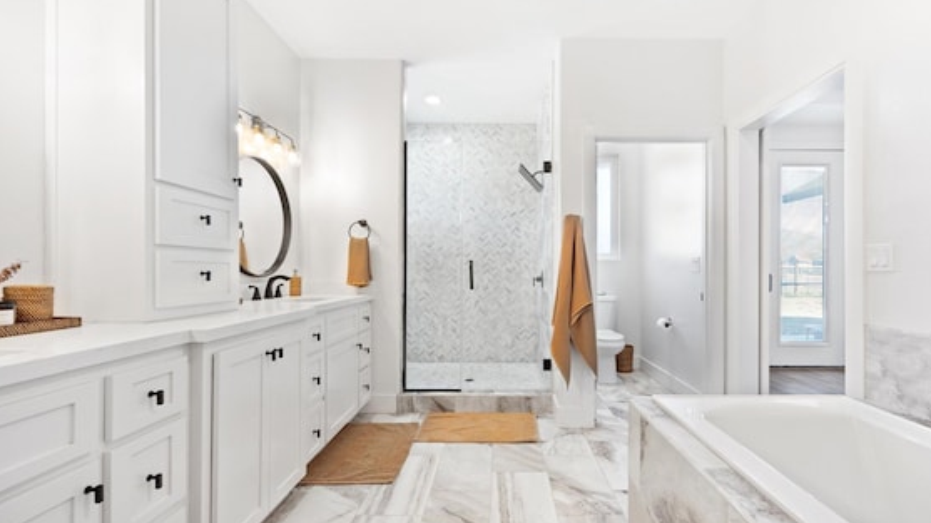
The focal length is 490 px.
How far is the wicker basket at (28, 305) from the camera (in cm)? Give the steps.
Endpoints: (4, 298), (54, 298)
Real size ~ 14.1 cm
Size in the image = 54 - 4 = 50 px
Distance = focal length * real size / size in the image = 490 * 14.1 / 50 = 138.2 cm
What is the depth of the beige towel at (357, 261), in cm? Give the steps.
Endpoints: (359, 236), (359, 287)
Real size ~ 34.7 cm
Size in the image = 287 - 236 = 51 px
Distance = focal length * real size / size in the image = 490 * 34.7 / 51 = 333.4 cm
